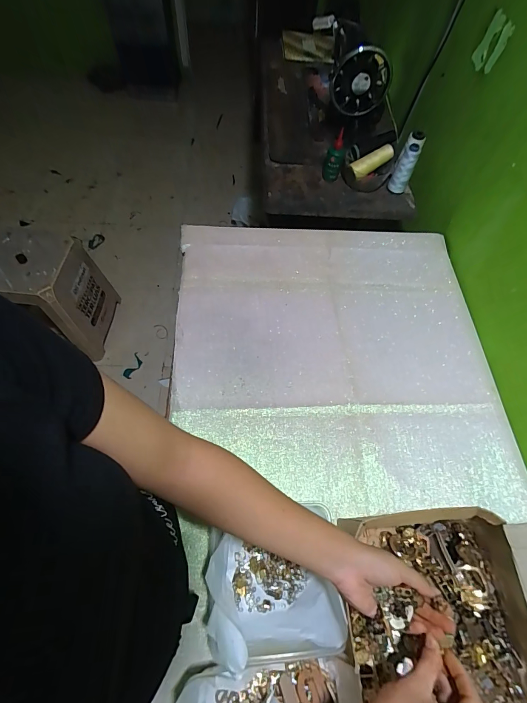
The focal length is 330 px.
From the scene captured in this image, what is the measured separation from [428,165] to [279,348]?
2.240 feet

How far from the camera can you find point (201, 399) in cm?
58.5

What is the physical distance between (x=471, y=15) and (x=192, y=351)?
96.5 cm

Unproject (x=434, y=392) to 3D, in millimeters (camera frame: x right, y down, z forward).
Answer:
(317, 76, 622)

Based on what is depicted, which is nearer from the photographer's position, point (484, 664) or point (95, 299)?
point (484, 664)

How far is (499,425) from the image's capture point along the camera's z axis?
1.942 ft

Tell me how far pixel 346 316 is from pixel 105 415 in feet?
1.781

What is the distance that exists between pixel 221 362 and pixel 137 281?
4.181 ft

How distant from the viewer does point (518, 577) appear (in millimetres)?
404

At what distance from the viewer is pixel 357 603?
356 millimetres

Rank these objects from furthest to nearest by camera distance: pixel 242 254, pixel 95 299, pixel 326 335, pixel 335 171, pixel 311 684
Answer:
pixel 95 299 → pixel 335 171 → pixel 242 254 → pixel 326 335 → pixel 311 684

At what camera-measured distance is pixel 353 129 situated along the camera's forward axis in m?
0.899

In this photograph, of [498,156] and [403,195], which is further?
[403,195]

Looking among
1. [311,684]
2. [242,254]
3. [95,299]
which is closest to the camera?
[311,684]

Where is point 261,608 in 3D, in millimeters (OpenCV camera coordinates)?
(-3, 345, 449)

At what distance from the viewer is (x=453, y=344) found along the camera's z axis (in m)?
0.671

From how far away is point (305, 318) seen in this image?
0.677 meters

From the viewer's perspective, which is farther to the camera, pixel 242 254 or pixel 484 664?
pixel 242 254

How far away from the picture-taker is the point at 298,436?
0.564 metres

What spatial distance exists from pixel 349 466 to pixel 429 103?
957 millimetres

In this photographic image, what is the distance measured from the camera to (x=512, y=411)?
58.8 centimetres

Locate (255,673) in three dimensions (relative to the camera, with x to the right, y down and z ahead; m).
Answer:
(-0.010, 0.389, 0.404)

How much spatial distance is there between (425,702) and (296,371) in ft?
1.421
